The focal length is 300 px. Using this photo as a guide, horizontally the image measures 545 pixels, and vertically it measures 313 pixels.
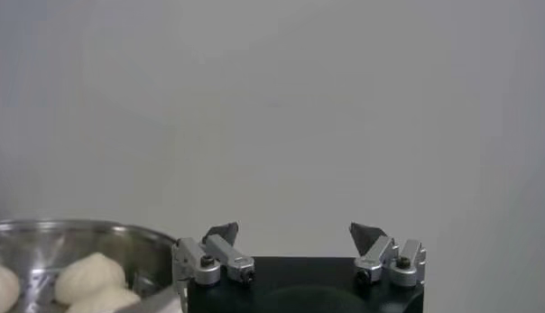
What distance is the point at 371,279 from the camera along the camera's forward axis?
147 mm

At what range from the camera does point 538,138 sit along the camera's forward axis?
0.435 metres

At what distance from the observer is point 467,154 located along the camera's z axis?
46.6 centimetres

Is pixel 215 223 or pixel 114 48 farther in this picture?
pixel 114 48

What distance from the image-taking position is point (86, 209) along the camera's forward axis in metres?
0.717

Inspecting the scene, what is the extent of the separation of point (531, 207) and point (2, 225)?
29.77 inches

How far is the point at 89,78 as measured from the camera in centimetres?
73.9

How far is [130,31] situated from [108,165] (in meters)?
0.321

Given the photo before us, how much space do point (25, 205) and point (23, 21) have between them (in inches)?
19.65

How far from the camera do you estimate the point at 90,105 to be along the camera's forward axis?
2.402ft

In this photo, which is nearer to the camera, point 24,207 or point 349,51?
point 349,51

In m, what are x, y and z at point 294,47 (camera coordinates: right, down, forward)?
(0.043, -0.211, 0.573)

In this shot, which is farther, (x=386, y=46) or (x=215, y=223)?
(x=215, y=223)

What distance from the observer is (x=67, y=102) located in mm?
758

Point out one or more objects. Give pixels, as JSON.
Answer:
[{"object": "steamer", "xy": [76, 262]}]

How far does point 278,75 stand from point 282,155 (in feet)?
0.518

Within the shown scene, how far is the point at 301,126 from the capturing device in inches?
22.10

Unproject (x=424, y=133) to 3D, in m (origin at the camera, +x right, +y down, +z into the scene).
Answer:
(0.256, -0.039, 0.489)
